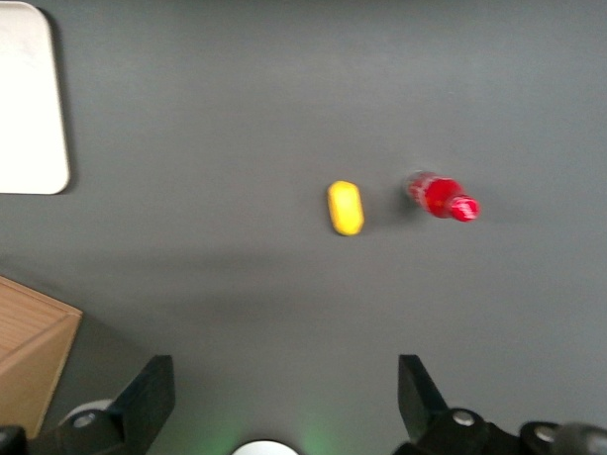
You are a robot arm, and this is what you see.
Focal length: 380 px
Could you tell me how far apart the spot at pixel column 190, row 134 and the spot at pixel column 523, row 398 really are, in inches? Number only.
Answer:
28.2
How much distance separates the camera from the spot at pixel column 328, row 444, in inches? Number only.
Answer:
27.2
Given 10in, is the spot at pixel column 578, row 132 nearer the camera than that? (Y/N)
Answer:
N.
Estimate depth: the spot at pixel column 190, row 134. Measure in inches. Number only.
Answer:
22.4
